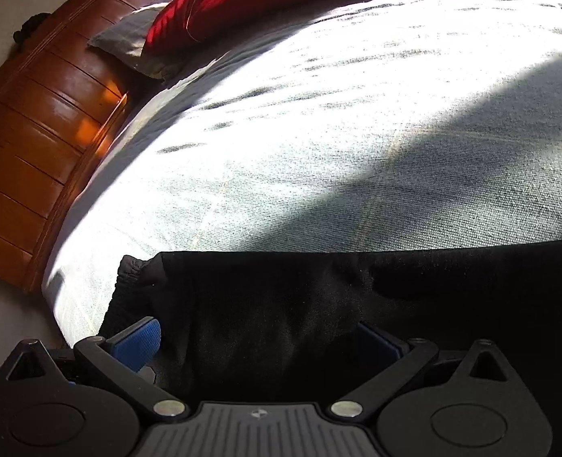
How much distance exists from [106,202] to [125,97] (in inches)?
24.36

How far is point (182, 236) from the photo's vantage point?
0.991 ft

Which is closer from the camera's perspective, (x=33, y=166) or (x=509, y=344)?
(x=509, y=344)

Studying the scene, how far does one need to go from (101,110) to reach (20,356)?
3.550 feet

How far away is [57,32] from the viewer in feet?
2.277

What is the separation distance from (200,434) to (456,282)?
0.132 meters

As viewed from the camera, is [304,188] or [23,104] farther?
[23,104]

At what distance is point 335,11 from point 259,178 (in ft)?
1.192

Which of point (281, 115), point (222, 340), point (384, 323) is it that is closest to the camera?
point (384, 323)

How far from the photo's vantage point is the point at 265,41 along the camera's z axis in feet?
1.601

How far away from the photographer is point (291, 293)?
18.0 cm

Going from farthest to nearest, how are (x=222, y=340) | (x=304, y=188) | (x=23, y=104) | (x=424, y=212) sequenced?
(x=23, y=104) → (x=304, y=188) → (x=222, y=340) → (x=424, y=212)

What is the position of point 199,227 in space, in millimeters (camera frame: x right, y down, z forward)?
(-81, -2, 291)

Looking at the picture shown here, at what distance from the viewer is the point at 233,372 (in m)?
0.176

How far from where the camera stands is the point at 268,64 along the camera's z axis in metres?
0.417

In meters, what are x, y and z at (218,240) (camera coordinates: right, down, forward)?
(-0.055, 0.010, 0.264)

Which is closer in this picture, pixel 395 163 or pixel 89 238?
pixel 395 163

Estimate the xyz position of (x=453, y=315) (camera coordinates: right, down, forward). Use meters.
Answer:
(0.084, 0.040, 0.124)

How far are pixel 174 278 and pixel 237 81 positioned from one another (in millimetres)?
352

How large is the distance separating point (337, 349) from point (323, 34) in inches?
16.53

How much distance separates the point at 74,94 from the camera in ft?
2.589

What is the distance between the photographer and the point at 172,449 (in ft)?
0.132

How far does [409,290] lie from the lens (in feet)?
0.468
